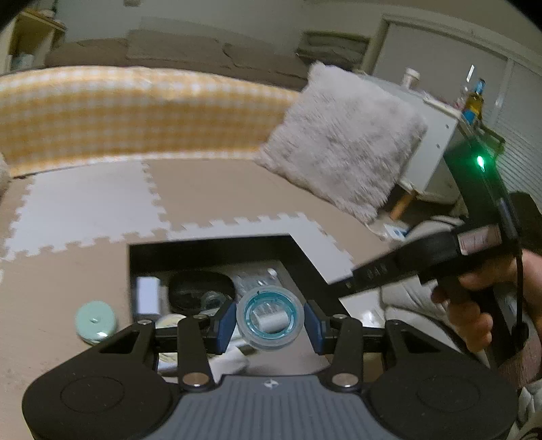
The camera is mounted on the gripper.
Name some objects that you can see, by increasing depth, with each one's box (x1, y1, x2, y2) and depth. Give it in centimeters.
white rectangular box: [136, 277, 161, 320]; 23.3 cm
black open box: [128, 235, 348, 322]; 25.5 cm
yellow checkered cushion: [0, 66, 299, 176]; 49.0 cm
fluffy white pillow: [255, 63, 426, 222]; 54.7 cm
white plastic cup: [401, 68, 420, 89]; 55.7 cm
white cabinet: [364, 76, 472, 204]; 56.6 cm
brown sofa: [45, 29, 308, 90]; 103.6 cm

